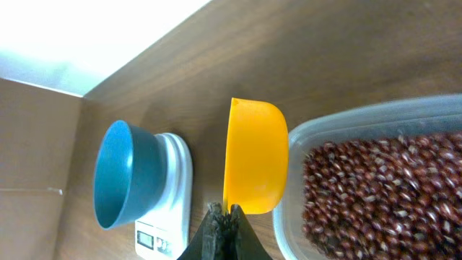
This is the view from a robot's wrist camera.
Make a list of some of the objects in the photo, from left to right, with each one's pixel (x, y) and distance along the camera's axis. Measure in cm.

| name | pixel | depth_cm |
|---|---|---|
| teal bowl | [157, 175] | 34.7 |
| white kitchen scale | [162, 233] | 38.0 |
| clear plastic container | [411, 117] | 14.1 |

